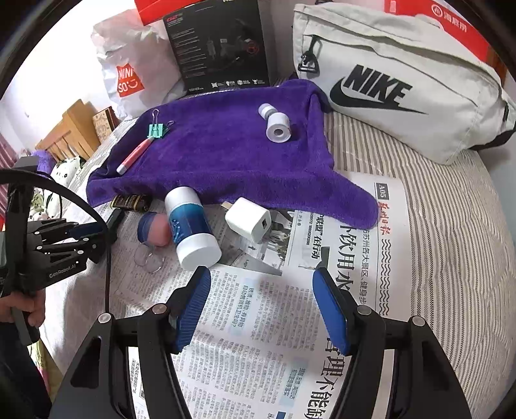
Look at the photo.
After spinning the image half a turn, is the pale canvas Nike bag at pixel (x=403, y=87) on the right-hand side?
No
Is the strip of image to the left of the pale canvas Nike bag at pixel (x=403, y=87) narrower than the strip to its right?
No
